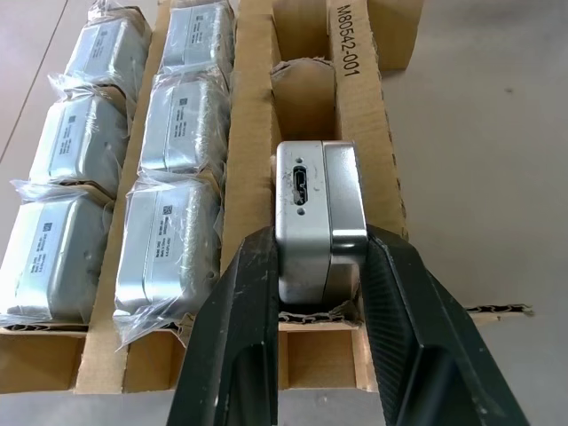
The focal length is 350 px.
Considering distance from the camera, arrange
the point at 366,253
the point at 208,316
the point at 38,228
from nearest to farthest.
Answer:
the point at 208,316 → the point at 366,253 → the point at 38,228

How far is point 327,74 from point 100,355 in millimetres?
126

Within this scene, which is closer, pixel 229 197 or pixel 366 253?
pixel 366 253

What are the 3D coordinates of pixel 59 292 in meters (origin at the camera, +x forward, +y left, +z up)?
(0.105, 0.070, -0.024)

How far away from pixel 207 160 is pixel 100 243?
0.050 metres

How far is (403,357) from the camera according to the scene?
63 millimetres

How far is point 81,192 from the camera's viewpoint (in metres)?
0.122

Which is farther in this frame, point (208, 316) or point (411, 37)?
point (411, 37)

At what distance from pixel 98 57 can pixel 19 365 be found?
123mm

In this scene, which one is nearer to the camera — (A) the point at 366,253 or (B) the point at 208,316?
(B) the point at 208,316

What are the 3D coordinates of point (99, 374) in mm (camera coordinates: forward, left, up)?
(103, 56, -48)

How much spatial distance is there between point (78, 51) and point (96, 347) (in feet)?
0.417

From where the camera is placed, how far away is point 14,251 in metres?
0.110

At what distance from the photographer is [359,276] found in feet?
0.302

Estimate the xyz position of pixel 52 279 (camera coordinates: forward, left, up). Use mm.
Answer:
(105, 72, -20)

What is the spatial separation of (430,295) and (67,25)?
271 millimetres

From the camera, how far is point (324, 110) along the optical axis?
0.476 ft

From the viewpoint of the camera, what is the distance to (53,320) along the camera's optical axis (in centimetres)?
10.6

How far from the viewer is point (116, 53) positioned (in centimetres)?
14.9

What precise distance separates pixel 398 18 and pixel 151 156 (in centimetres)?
12.7

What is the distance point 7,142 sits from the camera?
18.4 centimetres

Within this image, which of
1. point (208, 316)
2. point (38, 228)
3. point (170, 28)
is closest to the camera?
point (208, 316)

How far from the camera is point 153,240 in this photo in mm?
102
